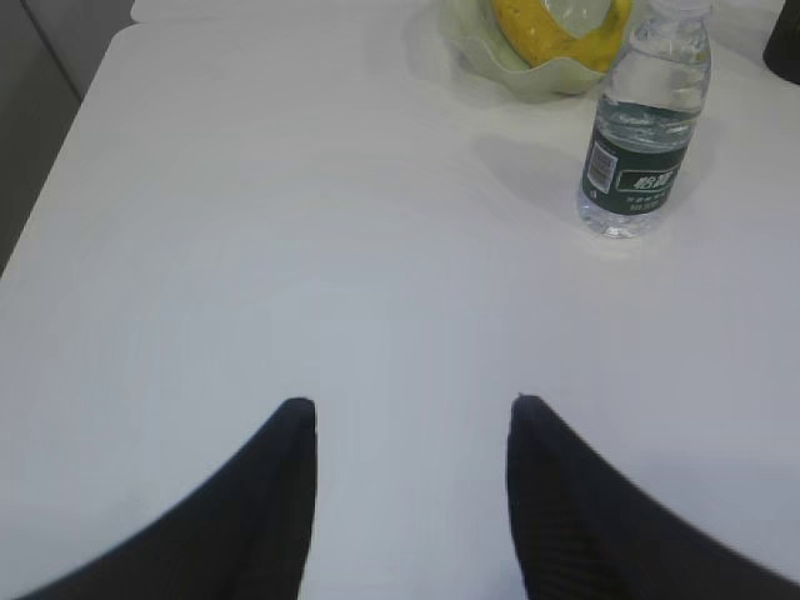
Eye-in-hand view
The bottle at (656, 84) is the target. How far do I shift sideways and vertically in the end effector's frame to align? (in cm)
13.8 centimetres right, then 5.1 centimetres up
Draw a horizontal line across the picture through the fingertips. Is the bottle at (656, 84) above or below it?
above
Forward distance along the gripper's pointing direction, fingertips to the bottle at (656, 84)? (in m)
roughly 0.258 metres
